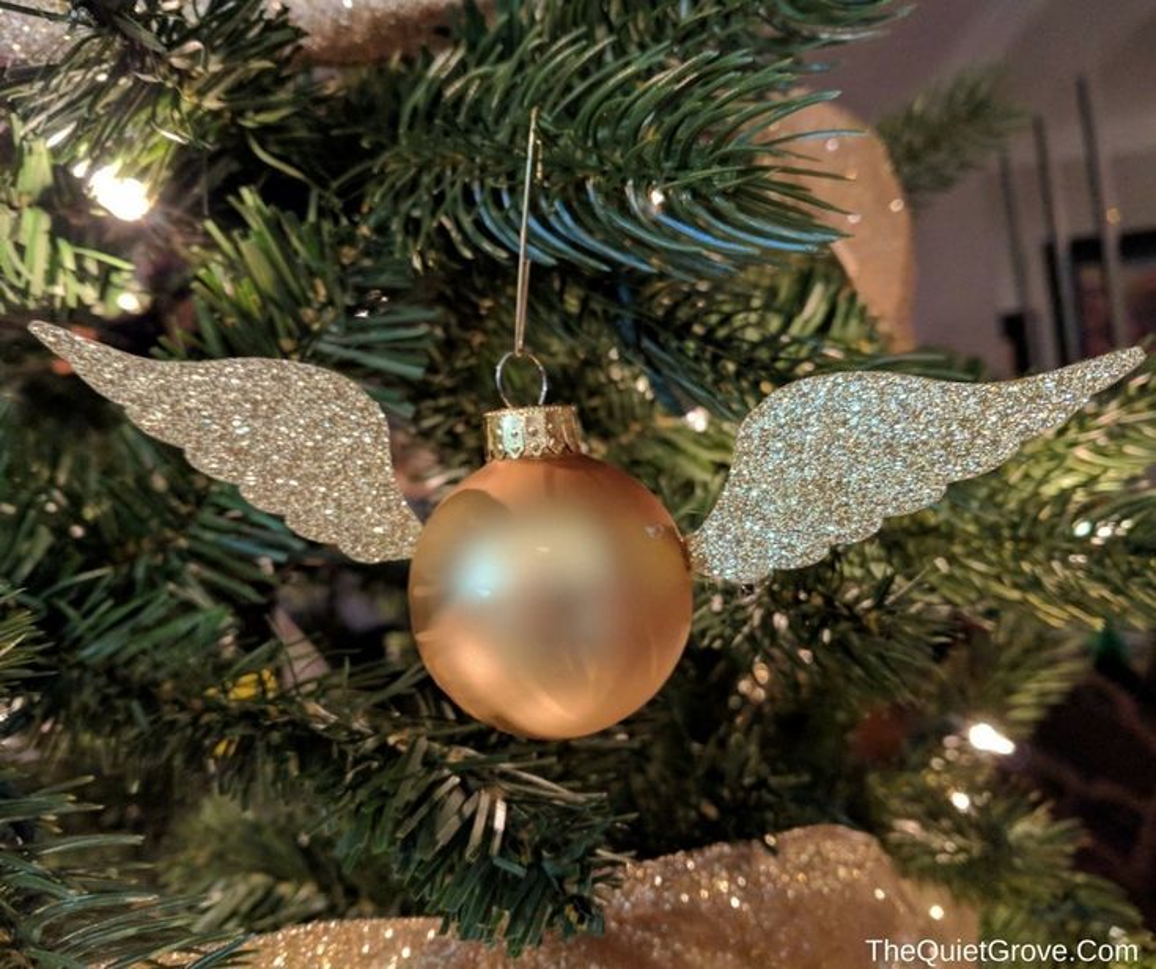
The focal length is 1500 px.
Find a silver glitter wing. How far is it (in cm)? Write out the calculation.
Pixel: (265, 436)
Edge pixels: (35, 323), (419, 524)
Apparent size = √((419 - 35)² + (524 - 323)²) = 433 px
True size ≈ 6.5 cm
Depth = focal length · true size / apparent size = 1500 · 6.5 / 433 = 22.5 cm
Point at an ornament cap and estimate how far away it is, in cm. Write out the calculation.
Pixel: (533, 433)
Edge pixels: (486, 436), (581, 428)
Apparent size = √((581 - 486)² + (436 - 428)²) = 95 px
True size ≈ 1.4 cm
Depth = focal length · true size / apparent size = 1500 · 1.4 / 95 = 22.1 cm
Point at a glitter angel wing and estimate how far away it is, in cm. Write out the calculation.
Pixel: (872, 456)
Edge pixels: (689, 538), (1139, 350)
Apparent size = √((1139 - 689)² + (538 - 350)²) = 488 px
True size ≈ 7.0 cm
Depth = focal length · true size / apparent size = 1500 · 7.0 / 488 = 21.5 cm
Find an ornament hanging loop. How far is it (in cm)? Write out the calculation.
Pixel: (522, 280)
Edge pixels: (513, 406), (535, 107)
Apparent size = √((535 - 513)² + (406 - 107)²) = 300 px
True size ≈ 4.7 cm
Depth = focal length · true size / apparent size = 1500 · 4.7 / 300 = 23.5 cm
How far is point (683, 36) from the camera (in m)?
0.233
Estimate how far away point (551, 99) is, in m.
0.222
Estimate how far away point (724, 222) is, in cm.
21.4
